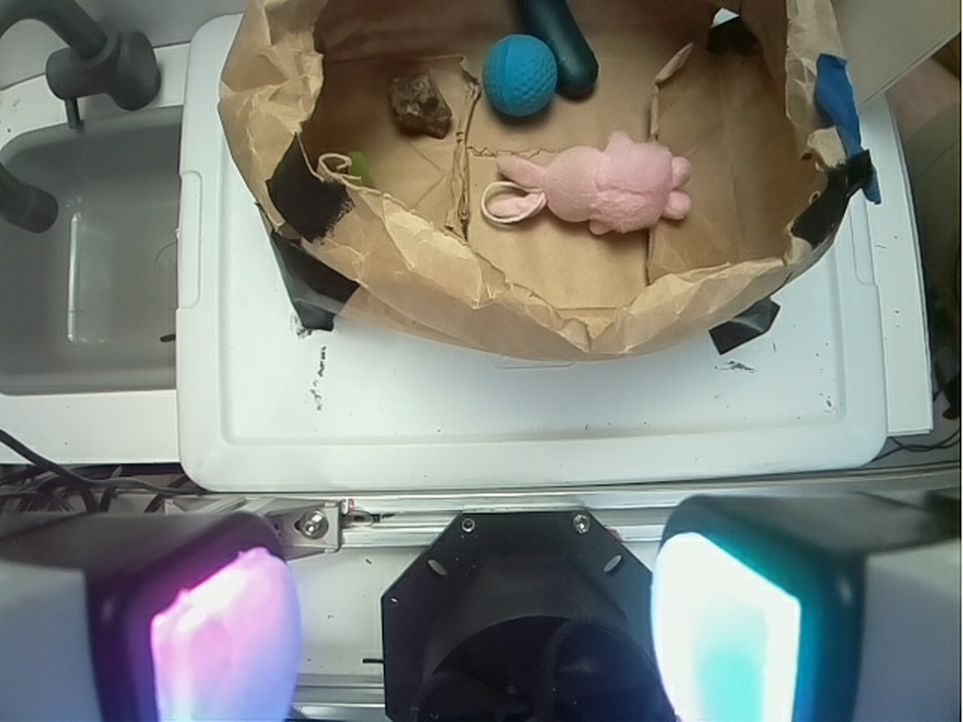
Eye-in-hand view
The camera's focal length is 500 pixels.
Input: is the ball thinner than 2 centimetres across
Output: No.
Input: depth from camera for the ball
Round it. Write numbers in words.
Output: Twenty-five centimetres.
